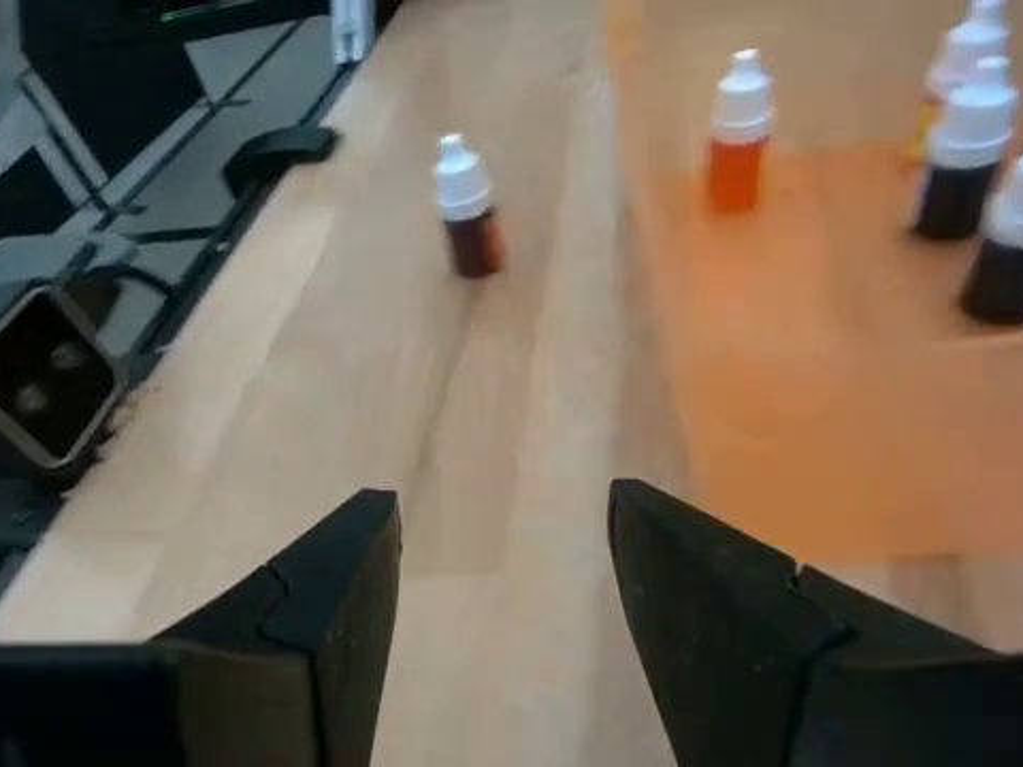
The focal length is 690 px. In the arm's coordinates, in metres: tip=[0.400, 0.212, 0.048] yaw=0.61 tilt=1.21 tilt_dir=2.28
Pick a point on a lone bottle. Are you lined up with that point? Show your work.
Lone bottle: at (467, 207)
Spot straight below the gripper: (553, 654)
Error right in the image ≈ -0.007 m
Error up in the image ≈ 0.135 m
Image right, in the arm's axes = (cos(yaw), sin(yaw)) = (cos(0.61), sin(0.61)) = (0.820, 0.573)
Image up, in the arm's axes = (-sin(yaw), cos(yaw)) = (-0.573, 0.820)
Move = error right × image right + error up × image up = -0.007 × (0.820, 0.573) + 0.135 × (-0.573, 0.820) = (-0.083, 0.107) m
Target = tip + move = (0.400, 0.212) + (-0.083, 0.107) = (0.317, 0.319) m
Distance to move = √((-0.083)² + 0.107²) = 0.135 m
Lined up (within 0.02 m)? 0.135 ≥ 0.02, so no
